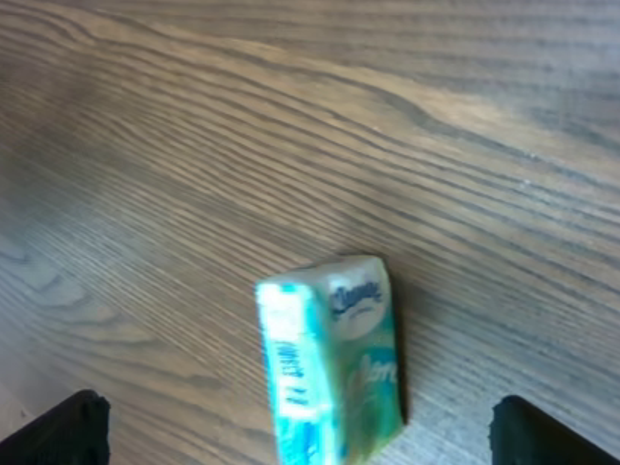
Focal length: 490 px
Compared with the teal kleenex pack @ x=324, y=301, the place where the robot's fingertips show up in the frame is lower.
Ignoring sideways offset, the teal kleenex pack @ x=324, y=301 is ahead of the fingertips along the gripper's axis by 3 inches.
